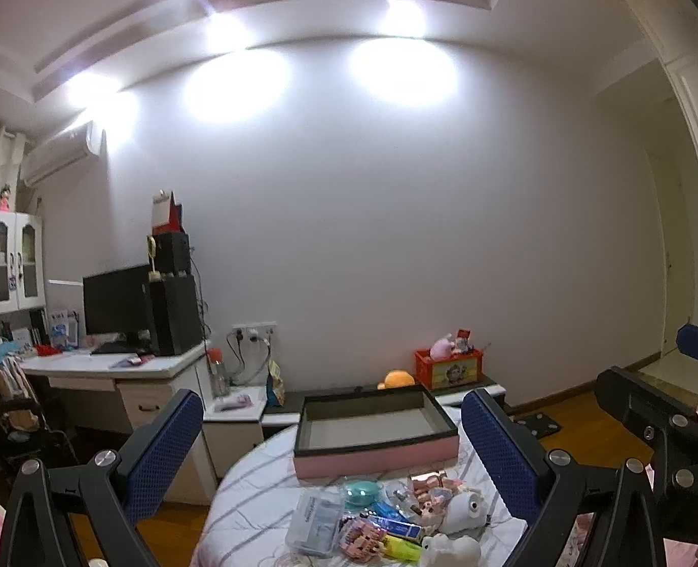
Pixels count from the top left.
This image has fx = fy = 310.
Pixel (354, 547) and pixel (446, 364): which one is nearer to the camera? Answer in a sentence.

Pixel (354, 547) is closer.

Estimate the distance that separates pixel (261, 80) and pixel (383, 257). Tell me briefly.

4.2 feet or so.

For this image, determine the depth of pixel (261, 80). Answer in a sentence.

I'd say 5.0 feet.

How far is pixel (229, 323) from me, looking through this camera? Answer in a sentence.

Its depth is about 5.1 feet.

Please tell me the depth of pixel (383, 257) as seen from the camera. Answer in a sentence.

It's about 5.3 feet away.

Camera distance of pixel (245, 373)? Answer in a sentence.

Its depth is about 5.1 feet.

Tell me how far into the scene pixel (489, 60) sits, measured from the camera. Answer in a sentence.

I'd say 5.3 feet.

